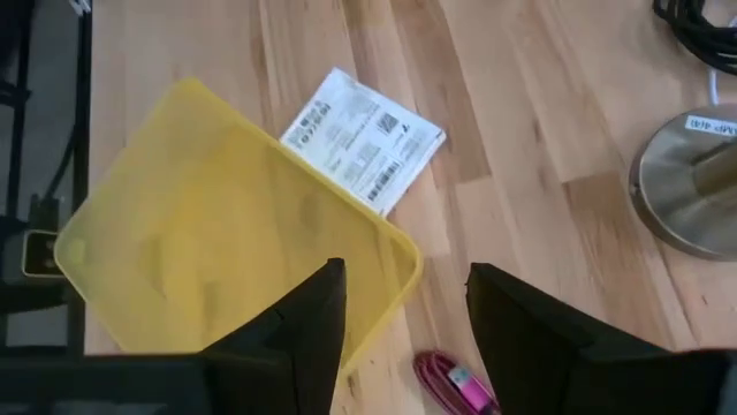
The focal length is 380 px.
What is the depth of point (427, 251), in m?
0.29
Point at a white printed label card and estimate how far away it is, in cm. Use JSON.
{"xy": [364, 140], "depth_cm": 30.6}
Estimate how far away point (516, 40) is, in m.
0.30
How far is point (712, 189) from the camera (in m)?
0.22
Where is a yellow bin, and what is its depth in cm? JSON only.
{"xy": [211, 220], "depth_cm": 35.0}
